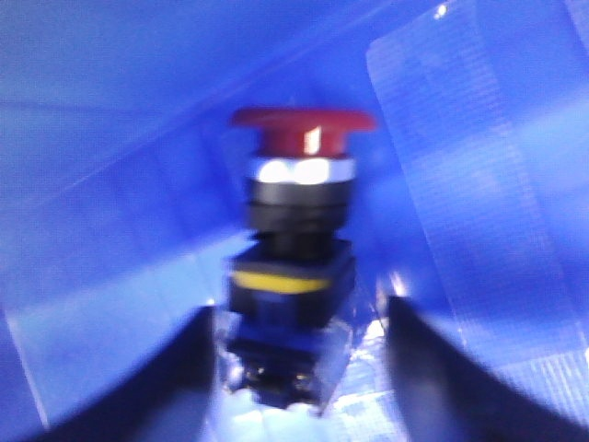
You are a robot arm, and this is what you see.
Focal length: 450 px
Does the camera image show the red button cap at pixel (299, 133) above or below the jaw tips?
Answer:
above
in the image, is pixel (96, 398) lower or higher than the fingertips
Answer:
lower
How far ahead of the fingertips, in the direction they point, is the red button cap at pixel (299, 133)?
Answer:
~0.5 in
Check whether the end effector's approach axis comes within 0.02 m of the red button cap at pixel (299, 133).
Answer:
no
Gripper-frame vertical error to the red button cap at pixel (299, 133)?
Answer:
up 2.0 in
